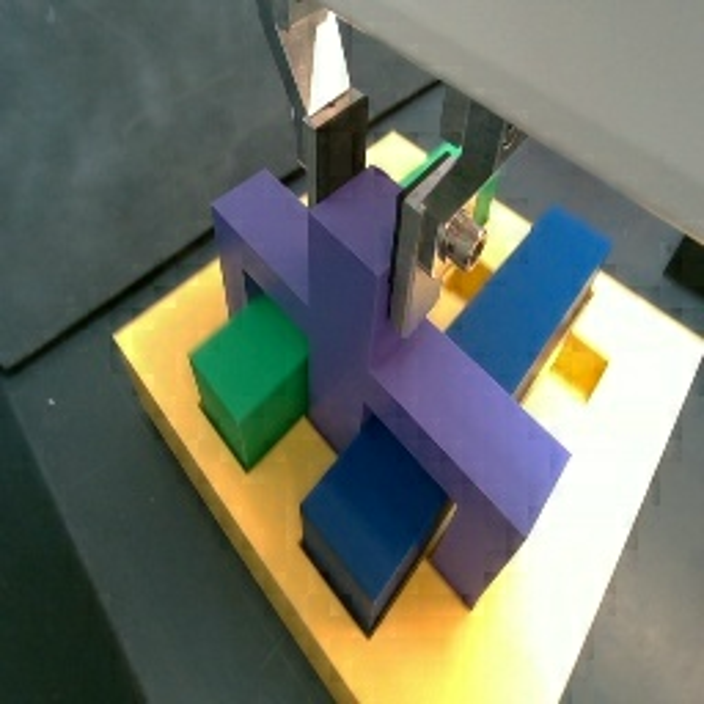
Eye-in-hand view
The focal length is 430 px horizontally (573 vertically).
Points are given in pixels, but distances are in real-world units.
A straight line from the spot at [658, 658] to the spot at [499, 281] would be 16 centimetres long.
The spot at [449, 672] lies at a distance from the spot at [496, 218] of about 21 centimetres.
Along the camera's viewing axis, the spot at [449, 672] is 15 centimetres out.
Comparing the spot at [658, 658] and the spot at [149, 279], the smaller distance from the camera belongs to the spot at [658, 658].
